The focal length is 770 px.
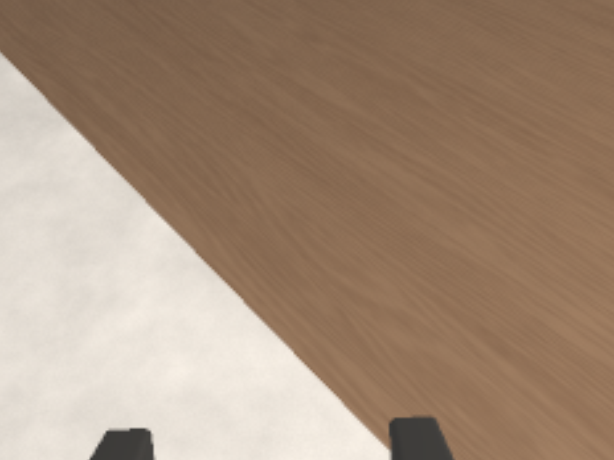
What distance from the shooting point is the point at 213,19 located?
1910mm

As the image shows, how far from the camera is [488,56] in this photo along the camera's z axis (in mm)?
1670

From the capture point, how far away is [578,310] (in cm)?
121.5

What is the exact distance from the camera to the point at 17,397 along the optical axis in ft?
1.25

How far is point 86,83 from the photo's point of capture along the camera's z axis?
178.6cm

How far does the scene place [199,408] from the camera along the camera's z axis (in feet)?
1.20

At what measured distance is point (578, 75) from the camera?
1590 millimetres

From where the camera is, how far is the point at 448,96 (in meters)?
1.59
